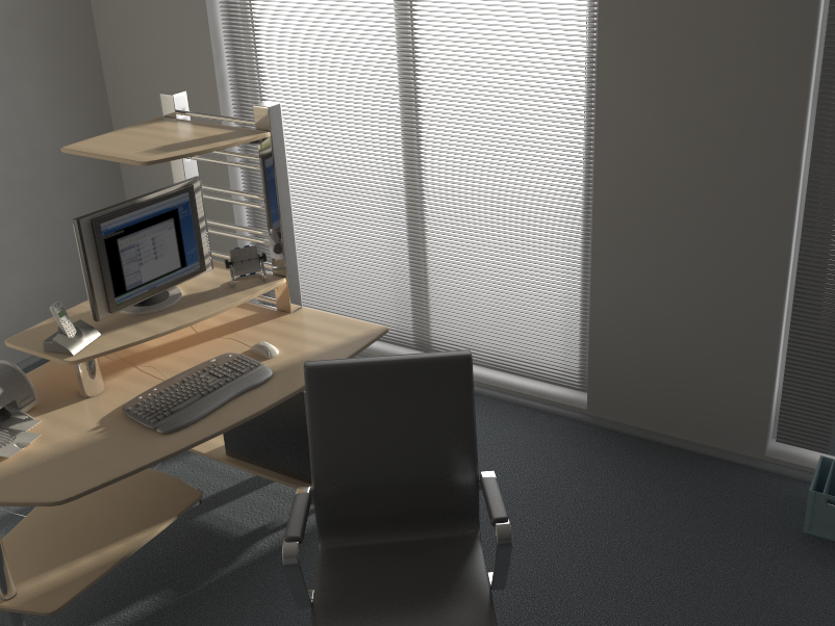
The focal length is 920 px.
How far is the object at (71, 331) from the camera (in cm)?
309.0
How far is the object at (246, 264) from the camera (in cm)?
353.9
